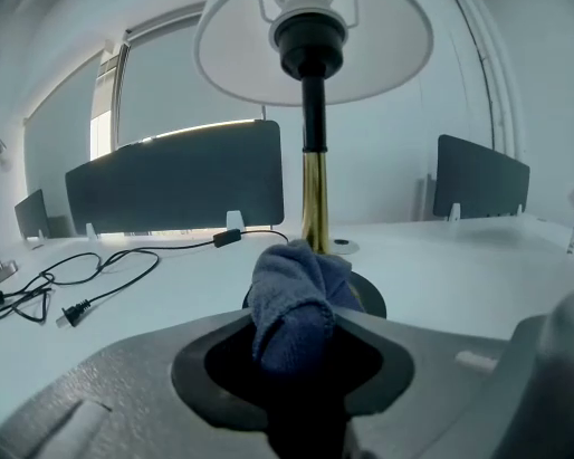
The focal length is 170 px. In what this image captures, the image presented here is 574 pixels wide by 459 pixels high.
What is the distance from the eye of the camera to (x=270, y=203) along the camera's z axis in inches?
15.01

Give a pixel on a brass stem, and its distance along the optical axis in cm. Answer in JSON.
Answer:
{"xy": [314, 199], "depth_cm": 11.6}

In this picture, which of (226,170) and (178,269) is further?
(226,170)

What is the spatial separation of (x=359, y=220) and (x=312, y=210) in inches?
17.35

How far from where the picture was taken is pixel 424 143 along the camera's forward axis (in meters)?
0.438

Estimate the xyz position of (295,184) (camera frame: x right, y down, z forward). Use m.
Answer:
(0.022, -0.120, 0.441)

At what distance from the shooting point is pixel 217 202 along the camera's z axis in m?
0.376

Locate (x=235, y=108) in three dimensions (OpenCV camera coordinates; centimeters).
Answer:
(-19.9, -45.0, 53.7)

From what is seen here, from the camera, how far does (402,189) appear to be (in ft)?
1.583

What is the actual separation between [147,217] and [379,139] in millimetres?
700

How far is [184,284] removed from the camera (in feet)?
0.701

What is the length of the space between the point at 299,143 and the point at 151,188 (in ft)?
1.316

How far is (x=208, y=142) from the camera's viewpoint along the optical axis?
1.096ft

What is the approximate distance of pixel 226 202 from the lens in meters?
0.377

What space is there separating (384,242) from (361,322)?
286mm

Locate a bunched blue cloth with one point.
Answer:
[295, 299]

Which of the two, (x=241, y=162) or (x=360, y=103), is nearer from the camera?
(x=241, y=162)

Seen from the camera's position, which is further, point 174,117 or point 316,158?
point 174,117

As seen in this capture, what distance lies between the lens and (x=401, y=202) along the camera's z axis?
495 mm
